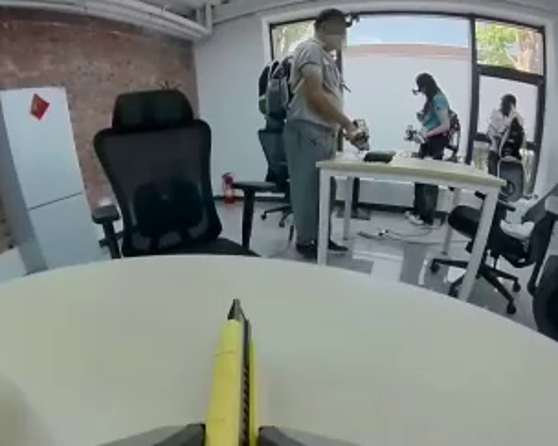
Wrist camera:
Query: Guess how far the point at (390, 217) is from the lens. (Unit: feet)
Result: ~11.3ft
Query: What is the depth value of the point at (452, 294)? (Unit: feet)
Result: ~5.3ft
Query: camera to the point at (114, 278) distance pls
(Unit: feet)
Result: ~1.0ft
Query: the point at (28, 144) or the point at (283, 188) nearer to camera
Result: the point at (28, 144)
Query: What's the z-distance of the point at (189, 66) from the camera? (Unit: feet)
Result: ~13.1ft
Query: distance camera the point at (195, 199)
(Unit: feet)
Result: ~4.2ft
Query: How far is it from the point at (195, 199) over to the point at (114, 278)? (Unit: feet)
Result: ~3.3ft
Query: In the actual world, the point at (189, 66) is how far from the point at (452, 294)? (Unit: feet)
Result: ~14.4ft
